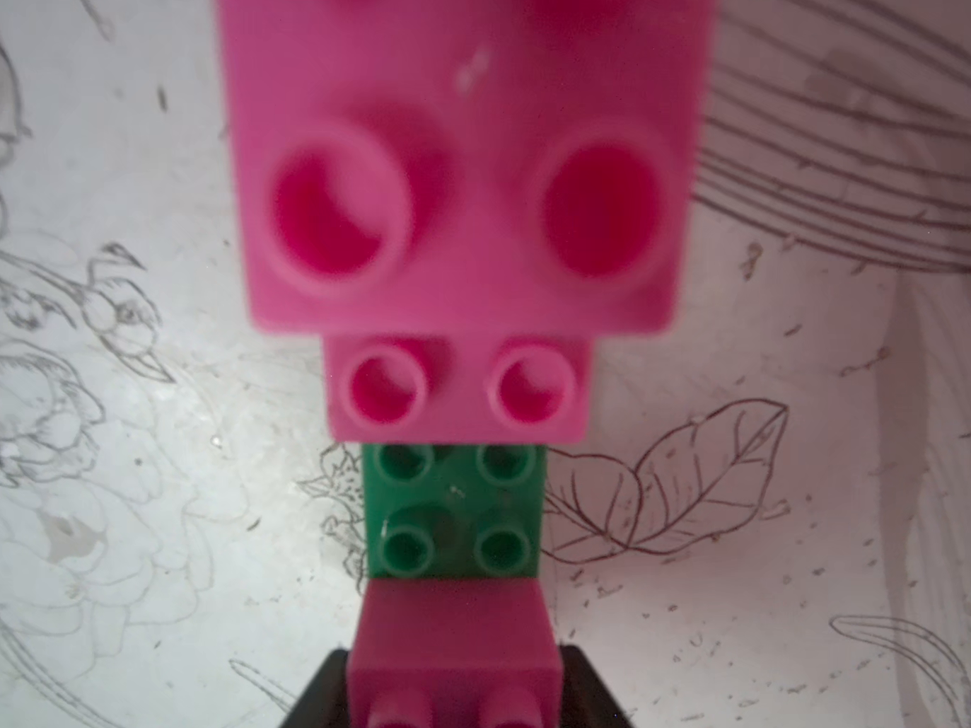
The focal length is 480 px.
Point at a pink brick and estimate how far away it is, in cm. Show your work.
Location: (449, 674)
Edges: (347, 674), (561, 674)
Span in the image = 561 − 347 = 214 px
Physical span ≈ 3.1 cm
Depth = focal length × physical span / span in the image = 480 × 3.1 / 214 = 7.0 cm
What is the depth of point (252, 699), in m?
0.120
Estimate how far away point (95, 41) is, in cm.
7.8
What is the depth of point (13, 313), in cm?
9.1
